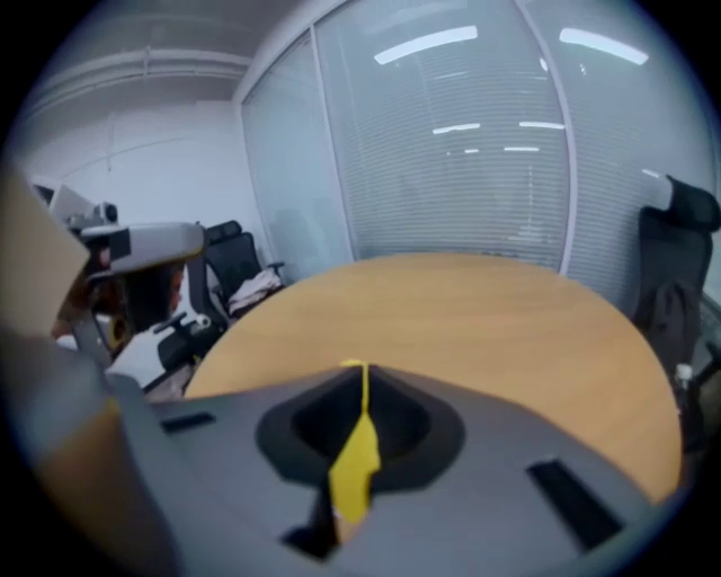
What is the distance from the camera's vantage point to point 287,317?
0.404m

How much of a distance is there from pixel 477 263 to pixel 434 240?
0.807 ft

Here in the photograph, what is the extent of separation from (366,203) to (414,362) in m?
0.830

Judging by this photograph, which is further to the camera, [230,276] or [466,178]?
[230,276]

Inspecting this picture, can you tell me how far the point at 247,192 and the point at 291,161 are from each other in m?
0.821

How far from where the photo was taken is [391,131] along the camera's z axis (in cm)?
60.8

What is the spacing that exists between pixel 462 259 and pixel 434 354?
1.643 feet

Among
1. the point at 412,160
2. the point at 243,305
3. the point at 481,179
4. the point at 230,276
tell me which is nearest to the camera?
the point at 481,179

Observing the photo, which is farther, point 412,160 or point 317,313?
point 412,160

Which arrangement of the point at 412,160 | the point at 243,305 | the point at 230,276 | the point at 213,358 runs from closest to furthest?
the point at 213,358 < the point at 412,160 < the point at 243,305 < the point at 230,276

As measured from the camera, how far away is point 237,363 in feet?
0.863

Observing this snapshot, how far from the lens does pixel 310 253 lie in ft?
4.310

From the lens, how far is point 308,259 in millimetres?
1370

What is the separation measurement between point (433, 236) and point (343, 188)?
1.862 ft

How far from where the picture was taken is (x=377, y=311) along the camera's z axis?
375 millimetres

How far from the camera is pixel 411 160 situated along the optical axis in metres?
0.631

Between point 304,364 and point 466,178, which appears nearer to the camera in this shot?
point 304,364

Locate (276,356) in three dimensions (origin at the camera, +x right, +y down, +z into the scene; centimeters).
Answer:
(-15.8, 13.2, 27.6)

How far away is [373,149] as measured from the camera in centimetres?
69.6

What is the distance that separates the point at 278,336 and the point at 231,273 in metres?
1.488

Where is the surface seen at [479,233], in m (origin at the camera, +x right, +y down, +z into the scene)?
(0.485, -0.211, 0.612)

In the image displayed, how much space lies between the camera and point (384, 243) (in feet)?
2.969

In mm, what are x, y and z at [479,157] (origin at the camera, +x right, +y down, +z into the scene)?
(444, -486, 480)
